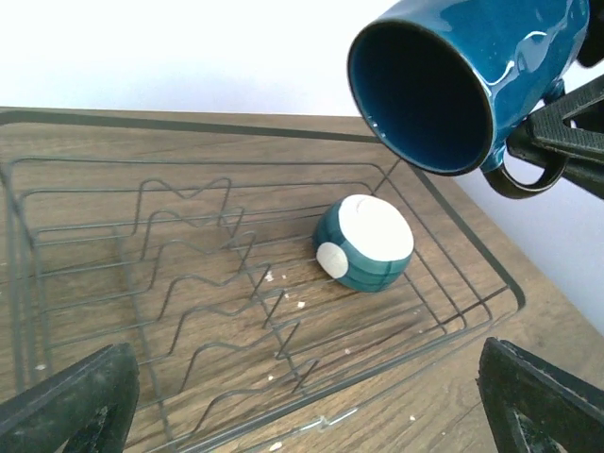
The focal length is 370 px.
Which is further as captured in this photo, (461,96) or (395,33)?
(461,96)

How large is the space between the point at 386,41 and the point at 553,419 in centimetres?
17.1

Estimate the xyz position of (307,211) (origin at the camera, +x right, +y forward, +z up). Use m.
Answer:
(0.002, 0.491, 0.024)

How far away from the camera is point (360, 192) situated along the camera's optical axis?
0.572m

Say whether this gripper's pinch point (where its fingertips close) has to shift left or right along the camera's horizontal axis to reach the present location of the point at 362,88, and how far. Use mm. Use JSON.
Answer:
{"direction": "right", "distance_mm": 29}

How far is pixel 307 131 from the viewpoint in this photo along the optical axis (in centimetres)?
61.3

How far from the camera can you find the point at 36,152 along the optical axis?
1.236ft

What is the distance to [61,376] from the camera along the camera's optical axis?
7.3 cm

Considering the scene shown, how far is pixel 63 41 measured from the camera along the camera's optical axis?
0.382m

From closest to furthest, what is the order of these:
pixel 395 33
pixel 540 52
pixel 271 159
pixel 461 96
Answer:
pixel 540 52
pixel 395 33
pixel 461 96
pixel 271 159

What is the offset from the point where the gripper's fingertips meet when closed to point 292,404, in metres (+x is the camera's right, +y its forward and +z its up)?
(-0.011, 0.182, -0.097)

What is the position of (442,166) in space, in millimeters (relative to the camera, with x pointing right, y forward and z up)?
(70, 189, 32)

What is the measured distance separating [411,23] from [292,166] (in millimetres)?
401

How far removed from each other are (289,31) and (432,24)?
1.391 ft

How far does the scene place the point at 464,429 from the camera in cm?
36.5

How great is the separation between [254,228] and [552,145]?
31.3cm

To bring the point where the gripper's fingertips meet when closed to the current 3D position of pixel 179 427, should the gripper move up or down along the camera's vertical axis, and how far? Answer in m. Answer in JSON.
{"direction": "down", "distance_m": 0.110}

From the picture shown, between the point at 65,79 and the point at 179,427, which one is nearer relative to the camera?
the point at 179,427

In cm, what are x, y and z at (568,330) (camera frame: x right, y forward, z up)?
(39.9, 55.5, -15.3)

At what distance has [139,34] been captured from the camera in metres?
0.415

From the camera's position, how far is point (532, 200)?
2.232 feet

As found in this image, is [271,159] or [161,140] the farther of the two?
[271,159]

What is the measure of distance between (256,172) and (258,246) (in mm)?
131

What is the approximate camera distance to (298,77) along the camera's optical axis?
1.938ft

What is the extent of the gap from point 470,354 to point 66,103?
56.5cm

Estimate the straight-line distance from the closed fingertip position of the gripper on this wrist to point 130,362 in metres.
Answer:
0.045

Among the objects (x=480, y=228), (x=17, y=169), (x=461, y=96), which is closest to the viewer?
(x=461, y=96)
